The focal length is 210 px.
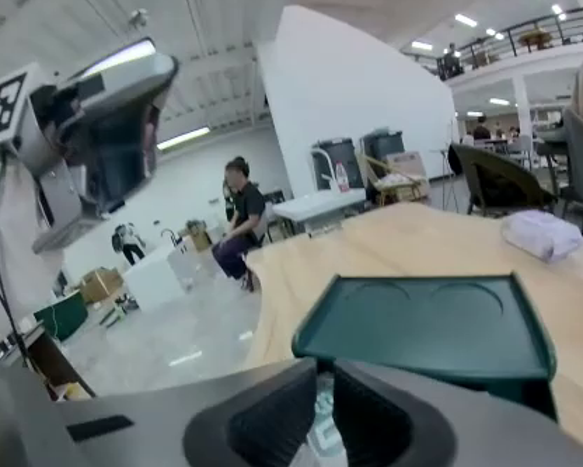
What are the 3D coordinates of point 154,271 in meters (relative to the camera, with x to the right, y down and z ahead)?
(-1.693, 0.429, 2.416)

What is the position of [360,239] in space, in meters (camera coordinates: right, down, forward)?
(0.213, 0.015, 0.627)

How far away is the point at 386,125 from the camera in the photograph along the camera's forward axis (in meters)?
2.973

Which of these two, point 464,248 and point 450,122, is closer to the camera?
point 464,248

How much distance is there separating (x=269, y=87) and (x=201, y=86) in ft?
4.560

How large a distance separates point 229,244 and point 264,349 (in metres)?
1.751

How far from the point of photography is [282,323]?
357 mm

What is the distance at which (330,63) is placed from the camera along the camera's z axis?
2.588 m

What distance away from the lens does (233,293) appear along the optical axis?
2249mm

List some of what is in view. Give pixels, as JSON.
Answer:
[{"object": "snack packet", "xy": [323, 457]}]

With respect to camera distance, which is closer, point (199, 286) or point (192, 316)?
point (192, 316)

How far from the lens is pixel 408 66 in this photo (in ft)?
9.828

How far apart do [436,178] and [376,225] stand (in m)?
3.775

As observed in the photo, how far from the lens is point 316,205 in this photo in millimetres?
1170

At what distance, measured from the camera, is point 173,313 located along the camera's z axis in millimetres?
2200

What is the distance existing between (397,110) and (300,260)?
11.860ft

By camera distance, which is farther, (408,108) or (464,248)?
(408,108)

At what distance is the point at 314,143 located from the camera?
8.788ft
